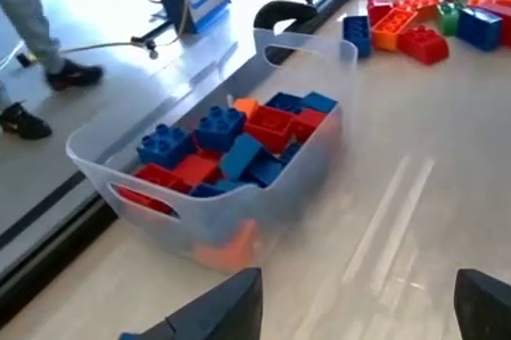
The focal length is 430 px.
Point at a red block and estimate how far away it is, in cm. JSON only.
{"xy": [424, 44], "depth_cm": 45.9}
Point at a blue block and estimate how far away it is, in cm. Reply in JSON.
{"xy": [222, 124], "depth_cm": 33.6}
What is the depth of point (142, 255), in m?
0.315
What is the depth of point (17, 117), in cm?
198.9
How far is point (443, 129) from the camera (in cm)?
38.4
